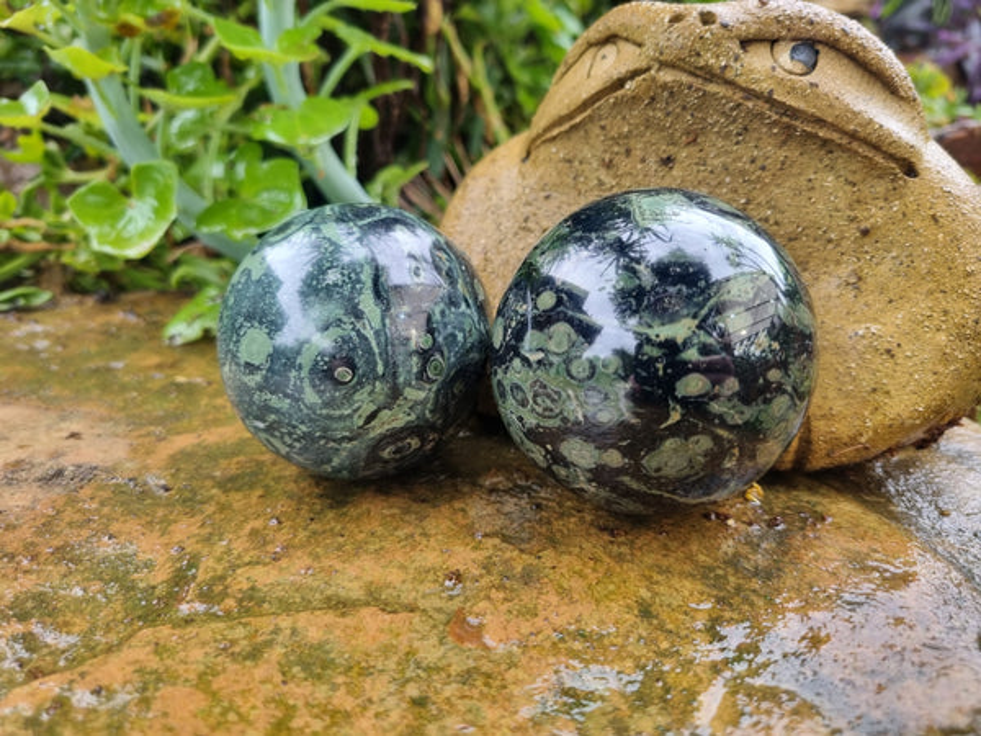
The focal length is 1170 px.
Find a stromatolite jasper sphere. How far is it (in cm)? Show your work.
Position in the image: (654, 350)
Opposite edges: (504, 416), (801, 285)
Size in pixels = √((801 - 504)² + (416 - 285)²) = 325 px
Actual size ≈ 6.5 cm
Depth = focal length · actual size / size in pixels = 1170 · 6.5 / 325 = 23.4 cm
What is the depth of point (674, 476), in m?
0.236
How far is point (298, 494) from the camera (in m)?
0.268
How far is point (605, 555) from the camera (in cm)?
24.7
